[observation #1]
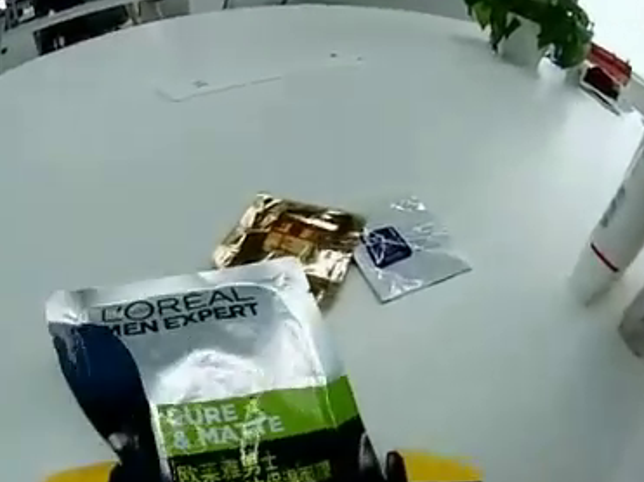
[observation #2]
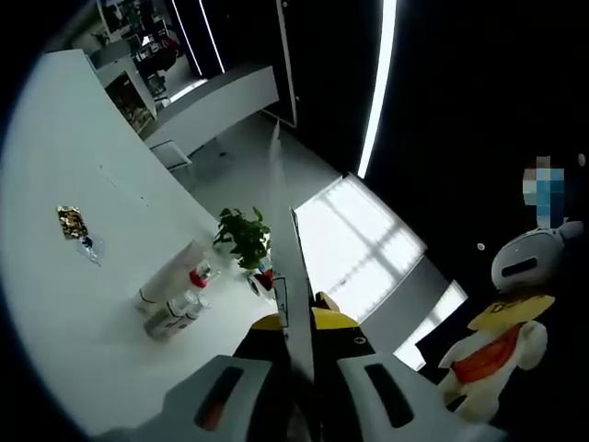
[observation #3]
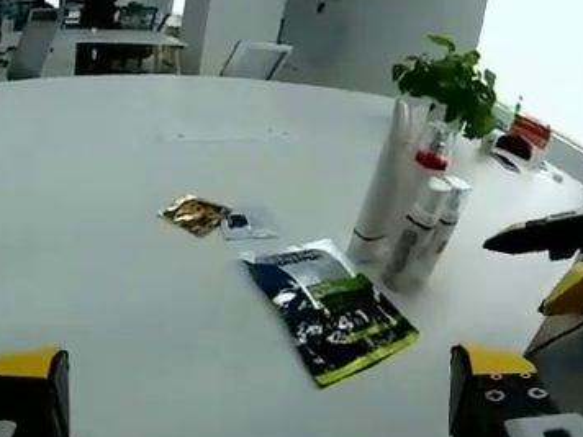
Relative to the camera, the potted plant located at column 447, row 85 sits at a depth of 91.8 centimeters.
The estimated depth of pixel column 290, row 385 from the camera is 23.8 centimeters.
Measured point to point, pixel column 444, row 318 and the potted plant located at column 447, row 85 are 82.7 centimeters apart.
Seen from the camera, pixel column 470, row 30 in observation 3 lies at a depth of 212.4 centimeters.
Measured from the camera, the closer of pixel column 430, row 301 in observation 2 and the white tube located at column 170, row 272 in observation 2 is the white tube located at column 170, row 272 in observation 2.
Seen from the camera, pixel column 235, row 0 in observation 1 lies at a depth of 91.9 centimeters.
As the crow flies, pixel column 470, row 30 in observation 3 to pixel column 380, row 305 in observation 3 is 268.8 centimeters.
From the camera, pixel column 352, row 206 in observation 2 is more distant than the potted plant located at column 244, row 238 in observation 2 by 188.3 centimeters.
